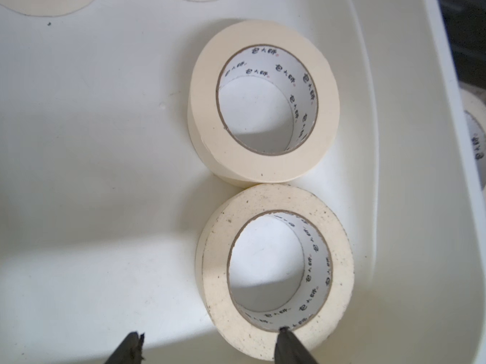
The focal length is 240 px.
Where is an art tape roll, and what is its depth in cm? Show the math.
Pixel: (311, 313)
Endpoints: (202, 297), (349, 243)
Size in pixels = √((349 - 202)² + (297 - 243)²) = 157 px
Physical size ≈ 11.6 cm
Depth = focal length · physical size / size in pixels = 240 · 11.6 / 157 = 17.7 cm
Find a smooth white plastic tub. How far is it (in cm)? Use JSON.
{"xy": [46, 194], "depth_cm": 18.5}
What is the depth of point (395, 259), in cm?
18.9
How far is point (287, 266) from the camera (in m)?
0.21
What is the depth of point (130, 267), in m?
0.19
